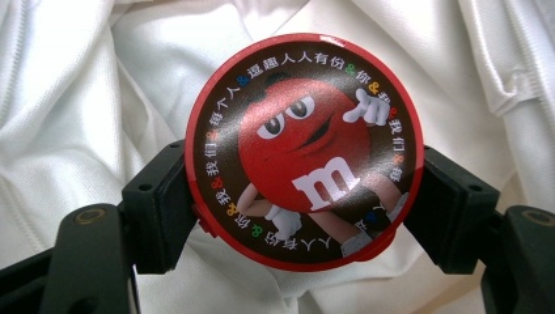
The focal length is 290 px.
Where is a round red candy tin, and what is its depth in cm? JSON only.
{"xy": [305, 147], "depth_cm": 8.1}
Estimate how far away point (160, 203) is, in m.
0.07
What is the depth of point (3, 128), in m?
0.10
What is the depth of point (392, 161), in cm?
8.1
